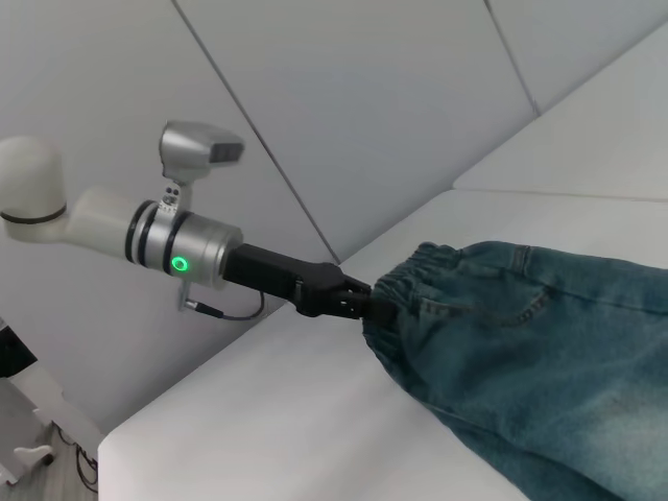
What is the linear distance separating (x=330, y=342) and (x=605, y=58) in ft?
2.19

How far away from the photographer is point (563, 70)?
98.5cm

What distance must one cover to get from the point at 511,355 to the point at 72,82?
0.59 meters

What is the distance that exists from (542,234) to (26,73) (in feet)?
1.97

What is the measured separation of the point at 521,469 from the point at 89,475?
2167 millimetres

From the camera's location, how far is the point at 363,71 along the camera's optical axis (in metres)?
0.87

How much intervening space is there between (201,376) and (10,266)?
26.8 centimetres

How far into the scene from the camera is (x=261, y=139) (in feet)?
2.74

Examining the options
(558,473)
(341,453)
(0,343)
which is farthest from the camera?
(0,343)

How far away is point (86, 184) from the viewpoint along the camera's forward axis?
0.77 m

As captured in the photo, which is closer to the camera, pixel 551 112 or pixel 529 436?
pixel 529 436

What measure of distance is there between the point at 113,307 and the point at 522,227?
20.58 inches

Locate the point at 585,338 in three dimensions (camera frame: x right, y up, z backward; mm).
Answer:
(174, -62, -453)

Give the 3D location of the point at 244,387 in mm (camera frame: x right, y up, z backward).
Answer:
(-109, -154, -721)

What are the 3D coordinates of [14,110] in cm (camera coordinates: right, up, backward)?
(-37.6, 16.4, -73.4)

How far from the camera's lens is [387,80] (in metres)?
0.88

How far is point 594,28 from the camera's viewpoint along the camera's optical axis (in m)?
0.99

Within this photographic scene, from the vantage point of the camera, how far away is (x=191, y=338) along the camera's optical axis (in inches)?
34.41

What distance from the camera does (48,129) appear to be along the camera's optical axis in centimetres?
74.9

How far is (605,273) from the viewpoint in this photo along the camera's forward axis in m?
0.49

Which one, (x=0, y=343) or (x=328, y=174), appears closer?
(x=328, y=174)

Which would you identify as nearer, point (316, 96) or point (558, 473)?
point (558, 473)

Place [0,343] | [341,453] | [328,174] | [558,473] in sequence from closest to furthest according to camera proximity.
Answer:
[558,473] → [341,453] → [328,174] → [0,343]
